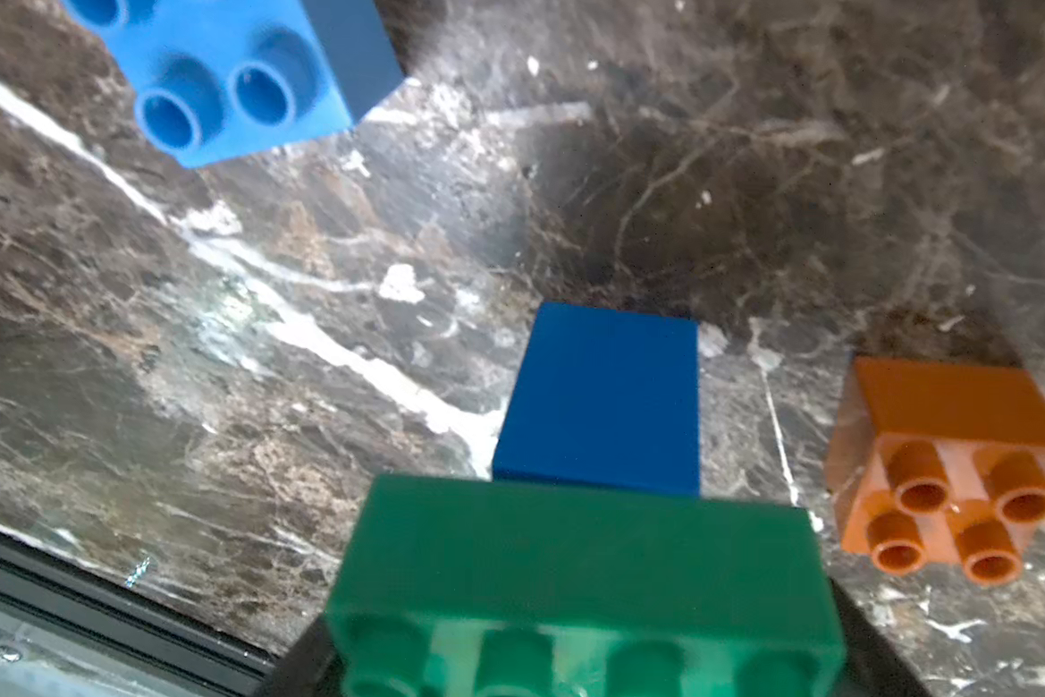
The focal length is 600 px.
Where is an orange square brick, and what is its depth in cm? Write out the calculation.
Position in the image: (954, 454)
Endpoints: (938, 562), (962, 364)
Apparent size = √((962 − 938)² + (562 − 364)²) = 199 px
Actual size ≈ 3.6 cm
Distance = focal length × actual size ÷ apparent size = 600 × 3.6 ÷ 199 = 10.9 cm
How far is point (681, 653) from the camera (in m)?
0.076
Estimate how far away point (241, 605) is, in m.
0.215
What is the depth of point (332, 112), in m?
0.084
